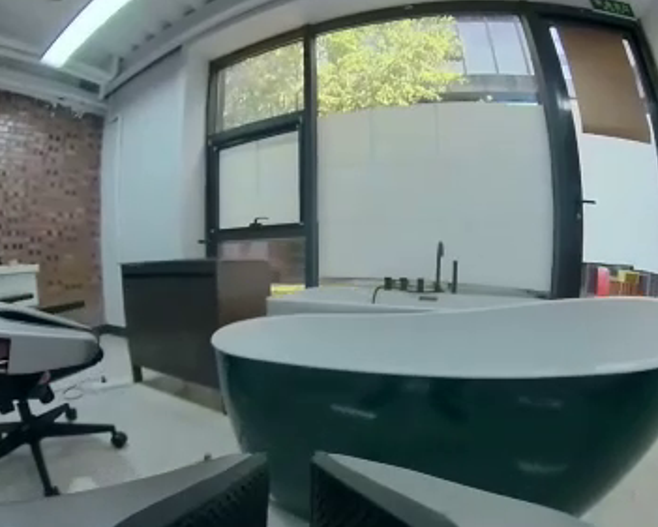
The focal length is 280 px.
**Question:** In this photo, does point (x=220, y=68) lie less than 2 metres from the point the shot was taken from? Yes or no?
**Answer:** no

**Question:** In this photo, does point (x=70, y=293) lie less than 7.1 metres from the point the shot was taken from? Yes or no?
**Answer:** yes

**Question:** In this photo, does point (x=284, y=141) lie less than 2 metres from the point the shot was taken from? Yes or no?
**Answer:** no

